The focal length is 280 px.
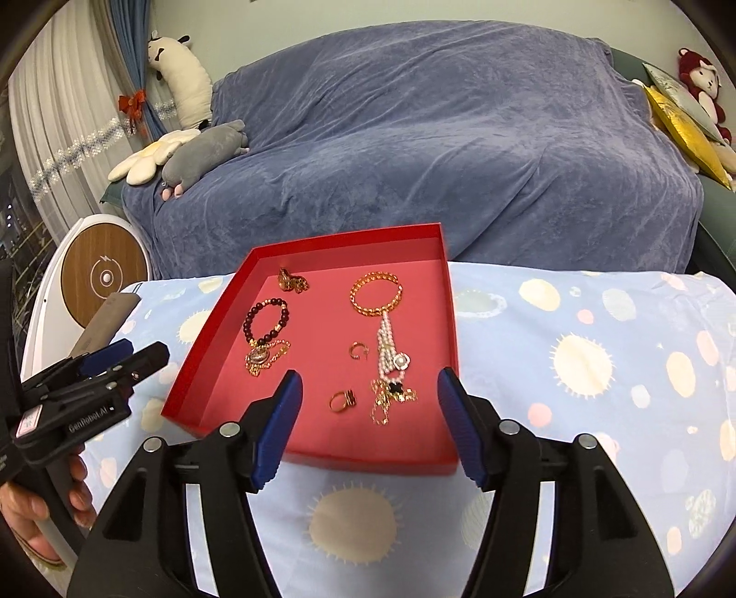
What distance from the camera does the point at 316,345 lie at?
0.27 m

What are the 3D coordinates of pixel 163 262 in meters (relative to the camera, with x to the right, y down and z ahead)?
(-0.895, -0.160, 1.001)

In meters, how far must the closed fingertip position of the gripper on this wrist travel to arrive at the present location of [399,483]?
0.10

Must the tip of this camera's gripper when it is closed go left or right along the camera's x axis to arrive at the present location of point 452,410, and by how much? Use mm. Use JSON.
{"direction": "right", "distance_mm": 30}

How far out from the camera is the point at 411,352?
24.3 cm

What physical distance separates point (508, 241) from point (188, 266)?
3.700 ft

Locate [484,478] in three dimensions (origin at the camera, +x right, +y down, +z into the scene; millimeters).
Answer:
(31, 49, 61)

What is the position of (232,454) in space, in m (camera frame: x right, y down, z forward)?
(-0.039, 0.044, 0.065)

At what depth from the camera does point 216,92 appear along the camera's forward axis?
3.603ft

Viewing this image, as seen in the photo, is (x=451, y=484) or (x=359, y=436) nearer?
(x=451, y=484)

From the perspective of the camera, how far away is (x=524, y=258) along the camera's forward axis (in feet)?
2.13

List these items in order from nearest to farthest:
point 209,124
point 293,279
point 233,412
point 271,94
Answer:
point 233,412 < point 293,279 < point 271,94 < point 209,124

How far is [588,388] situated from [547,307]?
0.313 feet

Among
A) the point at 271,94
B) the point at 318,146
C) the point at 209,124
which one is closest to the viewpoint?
the point at 318,146

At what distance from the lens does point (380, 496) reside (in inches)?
6.39

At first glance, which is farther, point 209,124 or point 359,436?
point 209,124

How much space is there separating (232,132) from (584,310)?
1346mm

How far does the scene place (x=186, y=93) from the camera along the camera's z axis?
42.91 inches

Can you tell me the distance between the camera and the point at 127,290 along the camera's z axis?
1.526 ft

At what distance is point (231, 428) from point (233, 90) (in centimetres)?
164.8

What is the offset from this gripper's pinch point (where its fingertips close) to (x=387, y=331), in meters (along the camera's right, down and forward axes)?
(0.016, -0.008, 0.116)

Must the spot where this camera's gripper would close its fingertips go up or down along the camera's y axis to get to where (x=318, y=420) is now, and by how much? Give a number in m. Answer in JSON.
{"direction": "down", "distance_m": 0.063}

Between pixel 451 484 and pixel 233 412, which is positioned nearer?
pixel 451 484

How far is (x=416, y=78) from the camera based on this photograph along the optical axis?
31.11 inches

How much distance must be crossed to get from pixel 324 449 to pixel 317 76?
1.28 meters

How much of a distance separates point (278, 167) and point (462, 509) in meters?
0.92

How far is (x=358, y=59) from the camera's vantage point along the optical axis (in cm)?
81.5
